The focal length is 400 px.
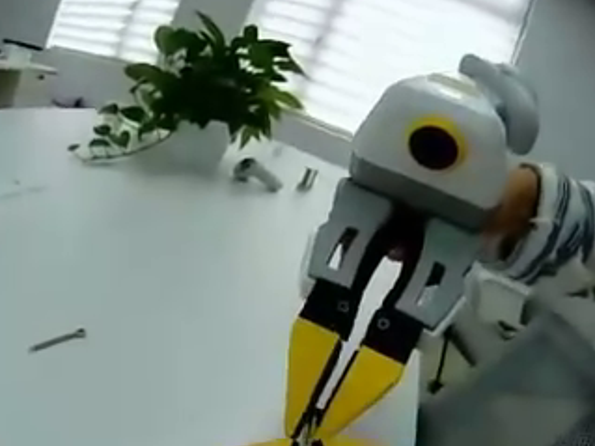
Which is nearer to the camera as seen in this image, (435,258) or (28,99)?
(435,258)

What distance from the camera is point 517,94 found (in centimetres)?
16.1

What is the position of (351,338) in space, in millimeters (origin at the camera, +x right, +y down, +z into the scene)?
(62, 131, 436)

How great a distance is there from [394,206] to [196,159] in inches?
29.77

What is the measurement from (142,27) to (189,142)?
9.075 ft

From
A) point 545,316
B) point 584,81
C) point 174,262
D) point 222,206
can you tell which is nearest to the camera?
point 545,316

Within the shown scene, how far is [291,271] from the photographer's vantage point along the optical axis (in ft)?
1.82

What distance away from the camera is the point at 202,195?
0.74 m

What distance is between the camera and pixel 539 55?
1.99 metres

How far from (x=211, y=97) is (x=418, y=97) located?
71.5 cm

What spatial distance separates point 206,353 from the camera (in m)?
0.32

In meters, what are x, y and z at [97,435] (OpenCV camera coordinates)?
(-0.126, 0.129, 0.198)

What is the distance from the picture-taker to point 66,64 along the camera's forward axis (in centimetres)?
314.0

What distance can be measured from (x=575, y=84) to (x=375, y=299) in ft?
7.72

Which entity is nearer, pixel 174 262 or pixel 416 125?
pixel 416 125

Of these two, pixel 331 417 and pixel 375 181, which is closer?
pixel 331 417

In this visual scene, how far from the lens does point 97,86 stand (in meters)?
3.06

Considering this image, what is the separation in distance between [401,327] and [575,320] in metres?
0.24

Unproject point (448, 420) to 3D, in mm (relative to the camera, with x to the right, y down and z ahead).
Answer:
(142, 181, 317)

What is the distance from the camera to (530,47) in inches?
79.03

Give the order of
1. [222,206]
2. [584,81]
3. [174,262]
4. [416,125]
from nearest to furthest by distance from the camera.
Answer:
[416,125] → [174,262] → [222,206] → [584,81]

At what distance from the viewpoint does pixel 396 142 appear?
0.572 ft

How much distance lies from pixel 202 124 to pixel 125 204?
29.7cm
